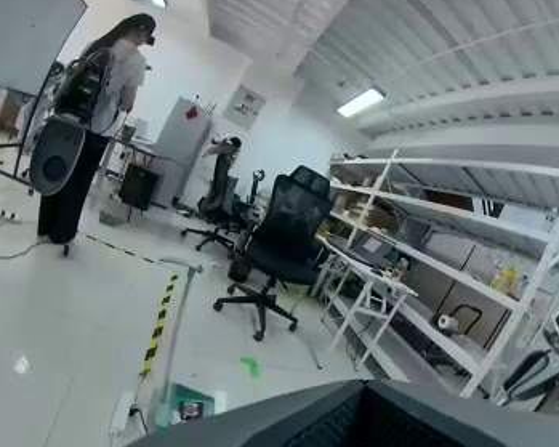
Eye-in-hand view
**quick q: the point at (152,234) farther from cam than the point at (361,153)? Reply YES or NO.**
NO

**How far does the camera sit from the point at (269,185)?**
About 4.22 meters

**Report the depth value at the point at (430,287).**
About 3.05 meters

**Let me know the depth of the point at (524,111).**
About 1.60 meters

